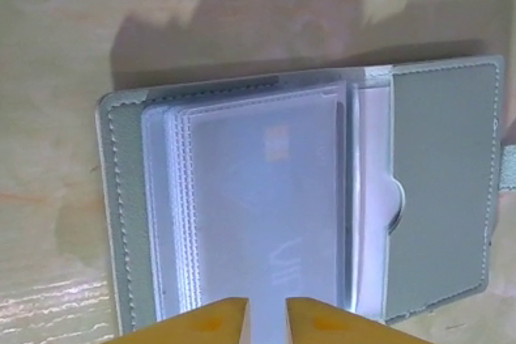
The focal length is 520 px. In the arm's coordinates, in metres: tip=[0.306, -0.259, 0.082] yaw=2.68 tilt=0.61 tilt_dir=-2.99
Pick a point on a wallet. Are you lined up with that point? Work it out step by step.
Wallet: at (344, 186)
Where the gripper would land if lowered straight down: (167, 205)
Gap right in the image: about 0.063 m
Gap up in the image: about -0.003 m
Image right, in the arm's axes = (cos(yaw), sin(yaw)) = (cos(2.68), sin(2.68)) = (-0.895, 0.445)
Image up, in the arm's axes = (-sin(yaw), cos(yaw)) = (-0.445, -0.895)
Move = gap right * image right + gap up * image up = 0.063 * (-0.895, 0.445) + (-0.003) * (-0.445, -0.895) = (-0.055, 0.031) m
New position = tip + move = (0.306, -0.259) + (-0.055, 0.031) = (0.251, -0.228) m
Distance to move = sqrt((-0.055)^2 + 0.031^2) = 0.063 m
Lined up (within 0.02 m)? 0.063 >= 0.02, so no
